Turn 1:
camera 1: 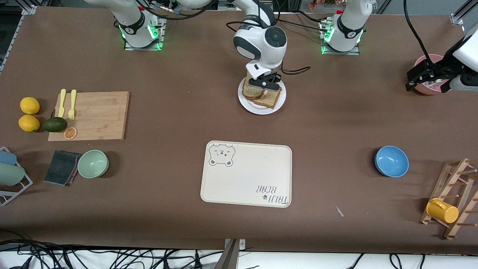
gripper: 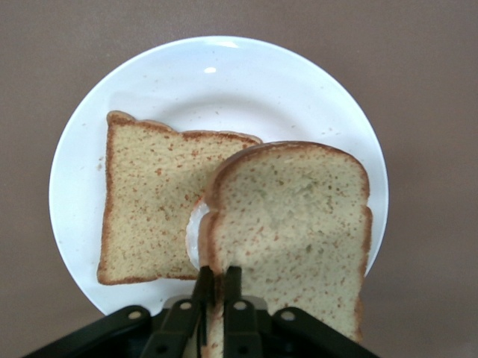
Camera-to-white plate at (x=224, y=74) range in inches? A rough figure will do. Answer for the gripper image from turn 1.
Approximately 7in
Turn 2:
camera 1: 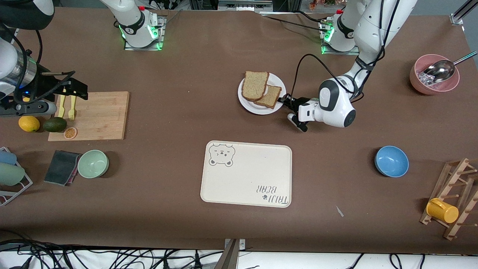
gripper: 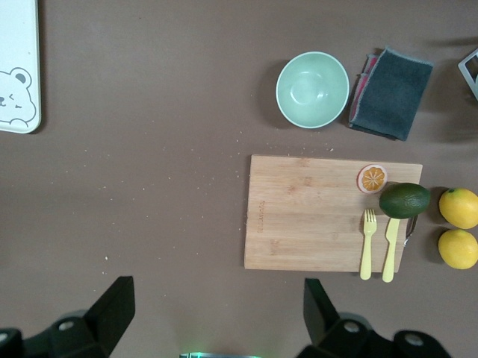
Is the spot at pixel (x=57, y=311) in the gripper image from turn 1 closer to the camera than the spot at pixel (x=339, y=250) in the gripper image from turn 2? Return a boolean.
True
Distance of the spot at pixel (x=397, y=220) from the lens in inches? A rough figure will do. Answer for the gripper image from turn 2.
Approximately 22in
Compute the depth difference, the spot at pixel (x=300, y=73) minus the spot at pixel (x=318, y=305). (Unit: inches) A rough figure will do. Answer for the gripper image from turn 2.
Approximately 15in
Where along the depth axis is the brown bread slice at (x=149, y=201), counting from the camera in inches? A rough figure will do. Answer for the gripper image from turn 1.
Approximately 7in
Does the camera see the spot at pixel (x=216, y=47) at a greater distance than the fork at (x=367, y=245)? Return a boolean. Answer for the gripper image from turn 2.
False
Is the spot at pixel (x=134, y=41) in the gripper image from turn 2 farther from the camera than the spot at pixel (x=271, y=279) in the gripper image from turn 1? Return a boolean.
True
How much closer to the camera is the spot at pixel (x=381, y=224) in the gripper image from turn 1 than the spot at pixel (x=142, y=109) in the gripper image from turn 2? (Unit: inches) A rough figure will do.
13in
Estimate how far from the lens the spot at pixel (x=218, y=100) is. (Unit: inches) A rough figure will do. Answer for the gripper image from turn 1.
Approximately 8in
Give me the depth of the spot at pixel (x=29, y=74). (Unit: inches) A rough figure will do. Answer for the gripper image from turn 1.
Approximately 8in
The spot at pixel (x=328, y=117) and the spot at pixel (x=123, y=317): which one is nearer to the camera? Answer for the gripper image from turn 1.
The spot at pixel (x=123, y=317)
